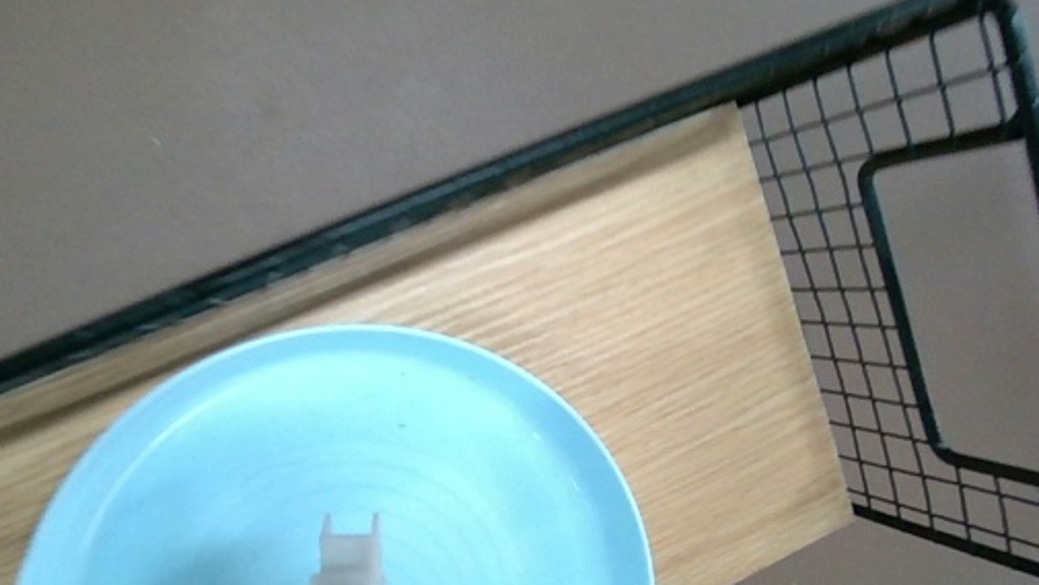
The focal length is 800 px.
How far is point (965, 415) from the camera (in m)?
0.486
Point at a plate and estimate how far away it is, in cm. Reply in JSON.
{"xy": [175, 534], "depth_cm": 22.3}
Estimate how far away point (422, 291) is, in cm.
23.9
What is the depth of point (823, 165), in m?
0.455
